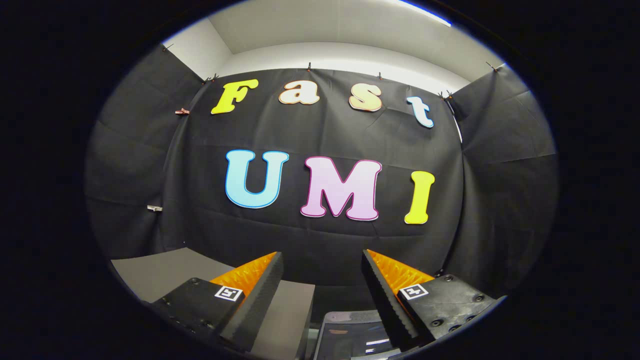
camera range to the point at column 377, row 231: 72.4cm
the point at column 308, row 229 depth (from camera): 71.9cm
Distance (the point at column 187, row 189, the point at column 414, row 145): 134.0cm
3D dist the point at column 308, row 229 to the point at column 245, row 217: 31.3cm
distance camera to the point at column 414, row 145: 79.4cm
